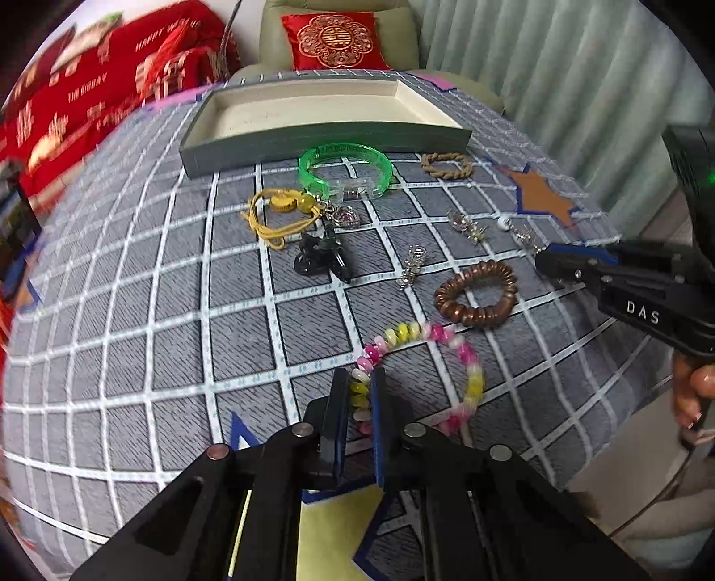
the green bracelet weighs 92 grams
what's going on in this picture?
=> a black gripper is reaching over a table with a grey checked cloth, where bracelets, small trinkets and an open tray are laid out, while a second gripper is held at the right.
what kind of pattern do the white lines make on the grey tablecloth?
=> grid
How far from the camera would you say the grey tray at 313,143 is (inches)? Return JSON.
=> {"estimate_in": 8.3}
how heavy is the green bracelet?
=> the green bracelet weighs 92 grams.
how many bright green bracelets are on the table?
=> just one
